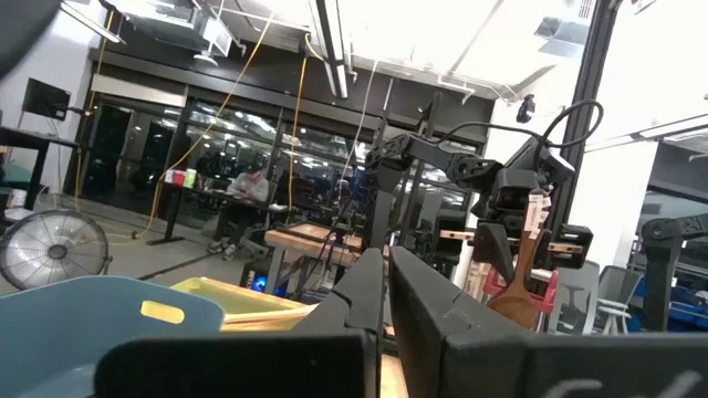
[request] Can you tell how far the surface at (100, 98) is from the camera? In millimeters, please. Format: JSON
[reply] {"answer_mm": 4678}
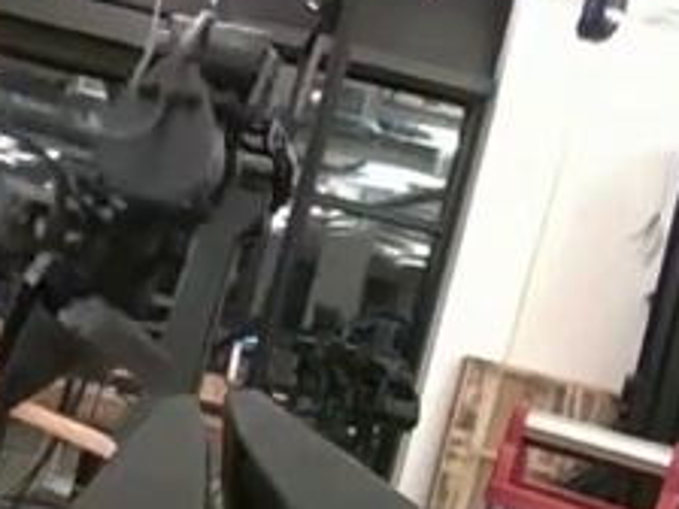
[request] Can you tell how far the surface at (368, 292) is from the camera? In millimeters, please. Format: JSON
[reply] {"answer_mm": 4830}
